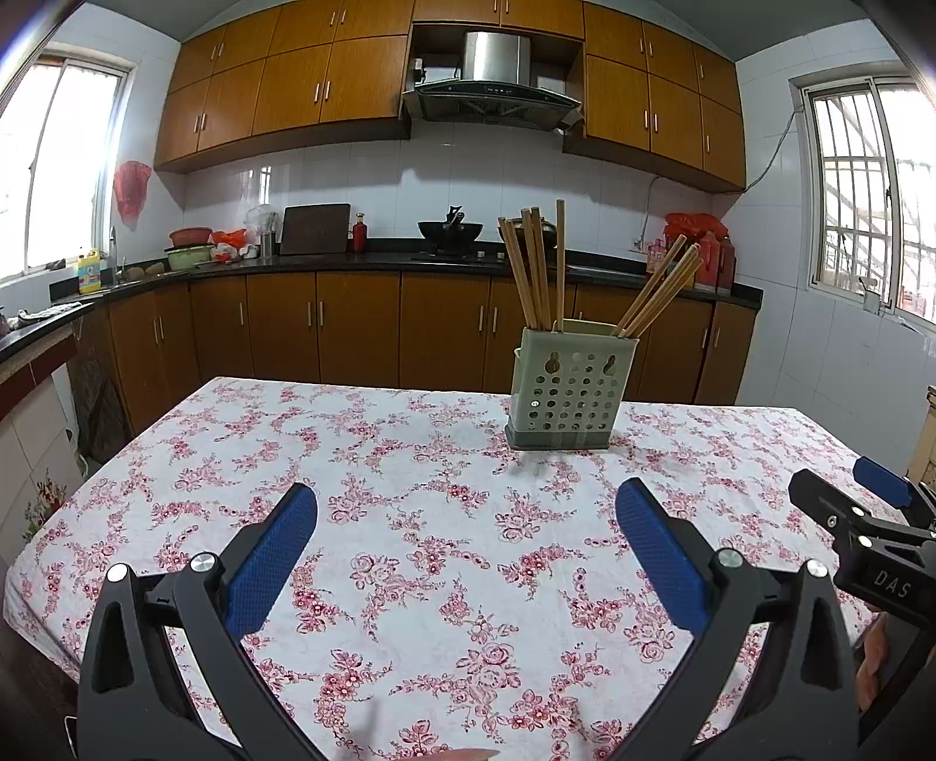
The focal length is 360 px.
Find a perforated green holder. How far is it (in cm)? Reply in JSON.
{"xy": [570, 379], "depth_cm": 37.7}
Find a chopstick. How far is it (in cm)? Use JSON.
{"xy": [515, 254], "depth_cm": 30.0}
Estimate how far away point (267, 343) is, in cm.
149.8
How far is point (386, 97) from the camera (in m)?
1.282
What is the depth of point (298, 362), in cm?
153.9
